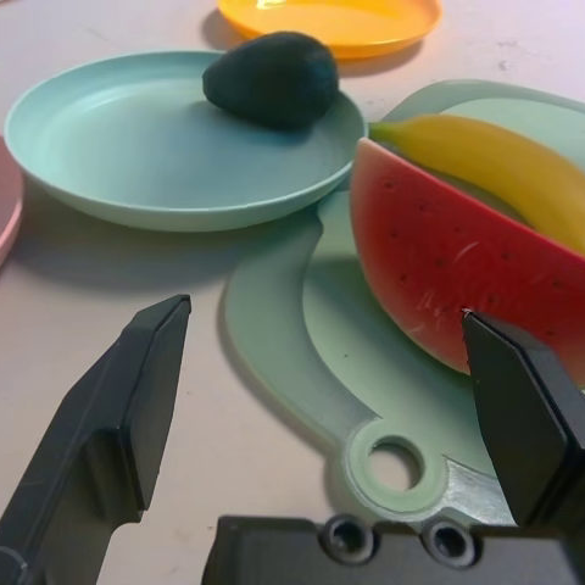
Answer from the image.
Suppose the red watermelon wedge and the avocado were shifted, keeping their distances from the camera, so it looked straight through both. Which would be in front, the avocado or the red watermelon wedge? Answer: the red watermelon wedge
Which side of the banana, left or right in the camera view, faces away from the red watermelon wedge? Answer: right
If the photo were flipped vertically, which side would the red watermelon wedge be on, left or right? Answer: right
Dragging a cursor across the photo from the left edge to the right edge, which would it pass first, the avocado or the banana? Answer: the avocado
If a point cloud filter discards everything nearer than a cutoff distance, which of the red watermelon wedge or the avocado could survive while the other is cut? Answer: the avocado
